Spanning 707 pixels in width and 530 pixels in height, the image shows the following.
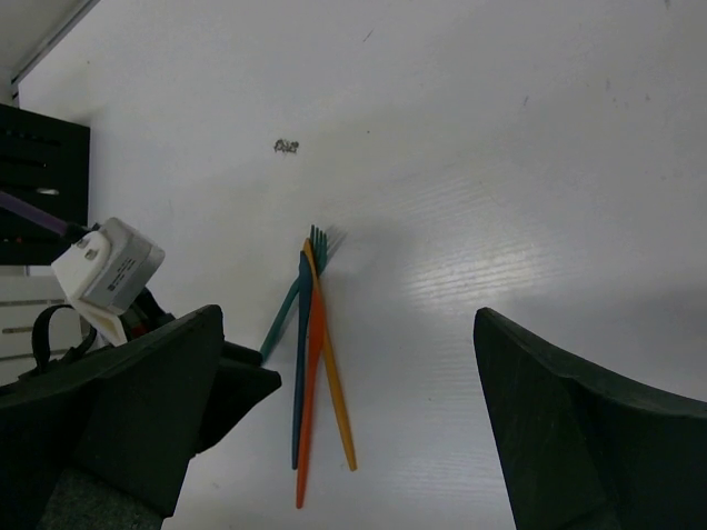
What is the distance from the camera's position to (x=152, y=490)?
0.103m

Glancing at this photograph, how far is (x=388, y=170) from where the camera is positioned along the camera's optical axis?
0.332 meters

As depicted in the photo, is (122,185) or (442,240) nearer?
(442,240)

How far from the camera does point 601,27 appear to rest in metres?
0.252

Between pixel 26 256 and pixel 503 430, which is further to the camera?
pixel 26 256

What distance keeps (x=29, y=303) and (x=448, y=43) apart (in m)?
0.534

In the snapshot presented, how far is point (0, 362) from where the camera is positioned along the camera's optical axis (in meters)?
0.481

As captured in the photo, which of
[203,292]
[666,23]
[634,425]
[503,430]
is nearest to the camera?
[634,425]

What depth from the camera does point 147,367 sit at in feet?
0.326

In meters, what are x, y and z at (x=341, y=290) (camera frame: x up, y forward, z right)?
(-0.021, 0.353, -0.009)

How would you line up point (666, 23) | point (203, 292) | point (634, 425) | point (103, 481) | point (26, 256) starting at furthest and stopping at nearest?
point (26, 256)
point (203, 292)
point (666, 23)
point (103, 481)
point (634, 425)

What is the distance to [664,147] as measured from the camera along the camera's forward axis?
0.769 ft

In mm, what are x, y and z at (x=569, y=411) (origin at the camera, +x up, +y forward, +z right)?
(-27, 79, 40)

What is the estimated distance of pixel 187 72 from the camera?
472mm

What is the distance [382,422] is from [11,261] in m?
0.477

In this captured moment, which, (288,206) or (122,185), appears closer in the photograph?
(288,206)

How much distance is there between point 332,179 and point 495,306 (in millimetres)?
165

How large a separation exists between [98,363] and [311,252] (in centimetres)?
27.4

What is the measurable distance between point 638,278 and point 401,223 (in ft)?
0.509

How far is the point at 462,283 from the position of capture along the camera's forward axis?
29.7 centimetres

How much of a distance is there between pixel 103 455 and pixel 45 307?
54.8 centimetres

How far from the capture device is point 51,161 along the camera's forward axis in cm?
54.7

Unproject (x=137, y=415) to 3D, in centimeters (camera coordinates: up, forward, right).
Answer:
(-3.3, 9.6, -4.7)
